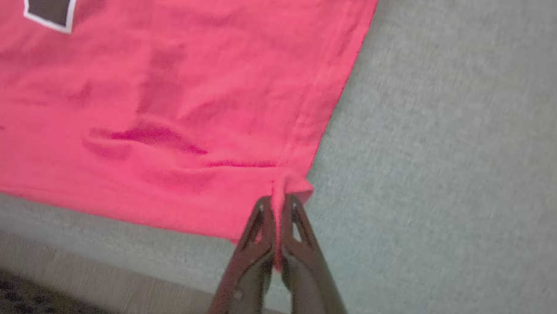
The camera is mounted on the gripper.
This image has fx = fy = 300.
**Compute the depth of the spot at pixel (502,232) in camera coordinates.
a) 0.102 m b) 0.560 m c) 0.180 m d) 0.318 m**
c)

**camera to the spot at pixel (155,164) distance pls
a) 0.150 m b) 0.273 m**
a)

**Depth reading at the spot at pixel (327,12)?
a) 0.040 m b) 0.162 m c) 0.081 m**
b)

**depth from camera for the spot at pixel (149,239)
a) 0.094 m b) 0.719 m c) 0.185 m d) 0.365 m**
c)

**Give an estimate of the distance between the spot at pixel (485,260) and the spot at pixel (155,164).
a) 0.338 m b) 0.201 m c) 0.570 m**
b)

**Depth to the spot at pixel (209,20), please.
a) 0.034 m b) 0.015 m c) 0.161 m d) 0.074 m**
c)

**camera to the spot at pixel (449,232) distance pls
a) 0.287 m b) 0.458 m c) 0.179 m**
c)

